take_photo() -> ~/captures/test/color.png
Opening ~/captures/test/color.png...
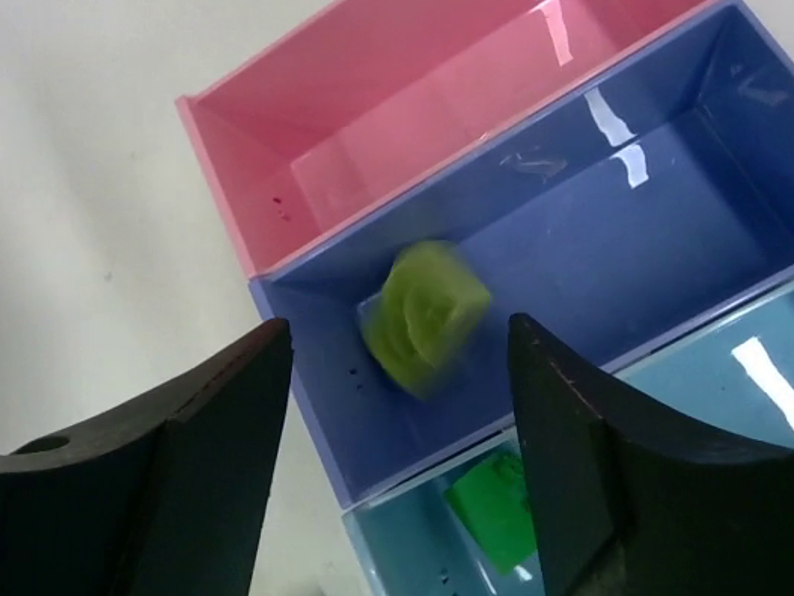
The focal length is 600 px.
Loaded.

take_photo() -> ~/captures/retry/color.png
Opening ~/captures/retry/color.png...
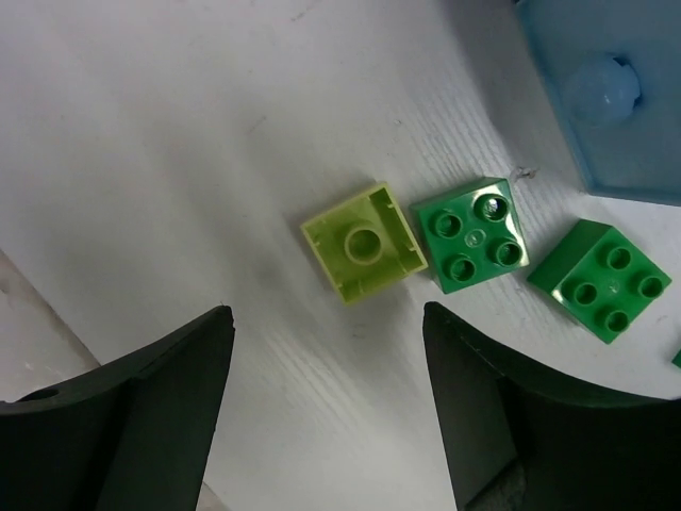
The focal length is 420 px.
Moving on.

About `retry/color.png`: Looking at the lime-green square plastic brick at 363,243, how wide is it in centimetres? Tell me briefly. roughly 3.1 centimetres
